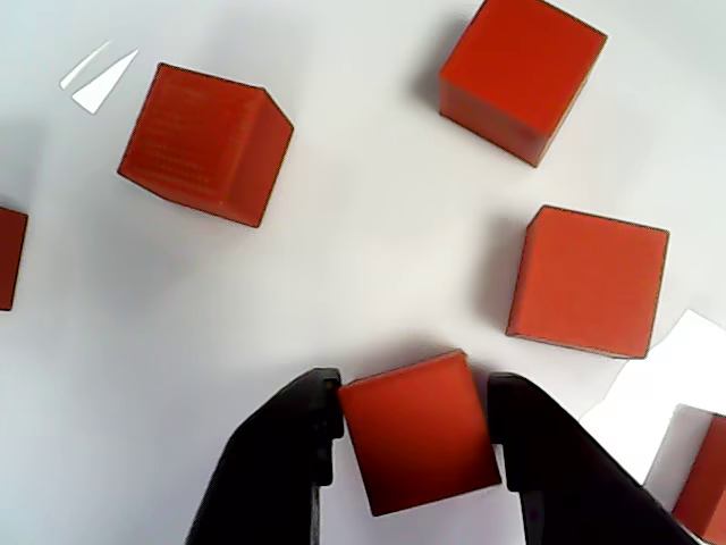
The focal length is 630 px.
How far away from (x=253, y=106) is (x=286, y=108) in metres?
0.024

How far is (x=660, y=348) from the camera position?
0.339ft

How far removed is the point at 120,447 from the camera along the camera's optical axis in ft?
0.341

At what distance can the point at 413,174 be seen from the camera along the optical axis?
0.361 feet

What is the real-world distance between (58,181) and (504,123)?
9.3 centimetres

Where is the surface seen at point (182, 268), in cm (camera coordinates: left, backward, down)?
(4.2, -10.9, 0.0)

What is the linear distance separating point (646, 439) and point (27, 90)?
15.6 centimetres

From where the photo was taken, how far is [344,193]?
11.0 cm

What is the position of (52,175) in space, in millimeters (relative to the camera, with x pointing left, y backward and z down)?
(78, -114, -20)

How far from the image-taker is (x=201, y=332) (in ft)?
0.351

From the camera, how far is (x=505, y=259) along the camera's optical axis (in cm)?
10.7

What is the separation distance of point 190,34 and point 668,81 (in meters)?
0.101

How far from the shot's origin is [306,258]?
0.355 feet

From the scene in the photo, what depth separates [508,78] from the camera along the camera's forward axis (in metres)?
0.092

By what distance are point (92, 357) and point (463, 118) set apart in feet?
0.276

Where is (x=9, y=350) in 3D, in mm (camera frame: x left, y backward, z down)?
(87, -108, 18)

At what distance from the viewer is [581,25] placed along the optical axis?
0.296ft
